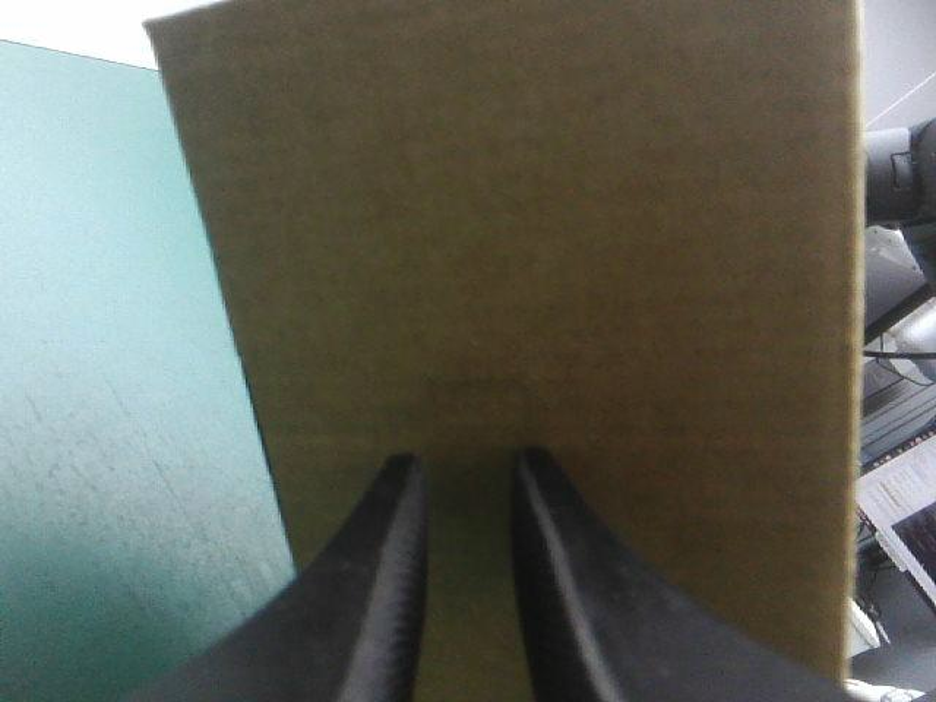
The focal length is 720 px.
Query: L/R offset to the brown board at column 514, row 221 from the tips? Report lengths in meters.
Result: 0.007 m to the right
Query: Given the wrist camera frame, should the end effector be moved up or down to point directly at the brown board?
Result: up
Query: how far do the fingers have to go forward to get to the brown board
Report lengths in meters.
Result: 0.009 m
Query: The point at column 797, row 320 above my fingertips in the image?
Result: yes
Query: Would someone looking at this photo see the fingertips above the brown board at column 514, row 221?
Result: no
